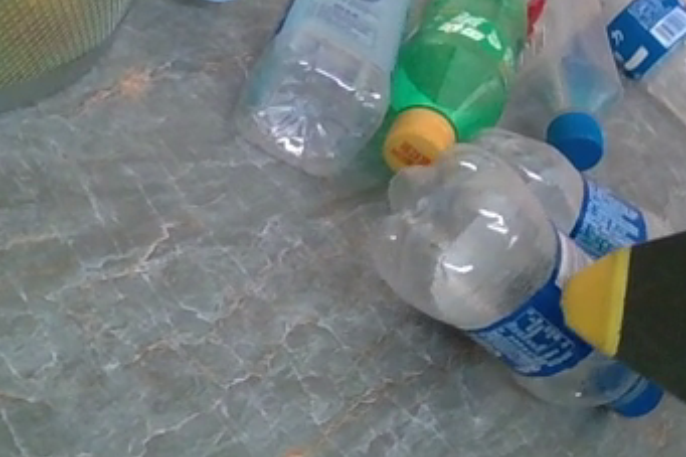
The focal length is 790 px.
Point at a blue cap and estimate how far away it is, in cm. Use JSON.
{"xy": [574, 131], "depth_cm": 43.2}
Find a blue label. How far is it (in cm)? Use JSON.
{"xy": [658, 21], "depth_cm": 57.7}
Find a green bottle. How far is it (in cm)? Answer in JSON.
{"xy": [457, 61], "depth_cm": 38.0}
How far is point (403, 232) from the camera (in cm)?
30.2
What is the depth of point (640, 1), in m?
0.58
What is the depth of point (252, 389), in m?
0.27
